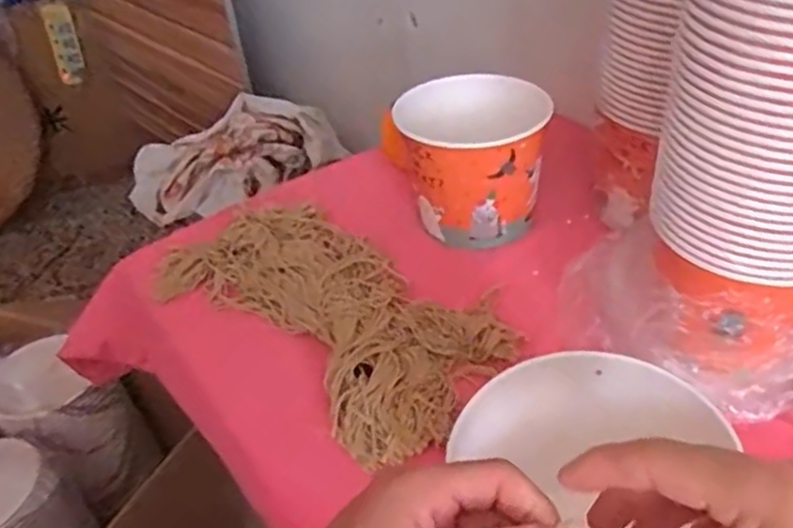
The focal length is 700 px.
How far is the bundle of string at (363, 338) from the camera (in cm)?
65.5
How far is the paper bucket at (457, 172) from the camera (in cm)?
74.9
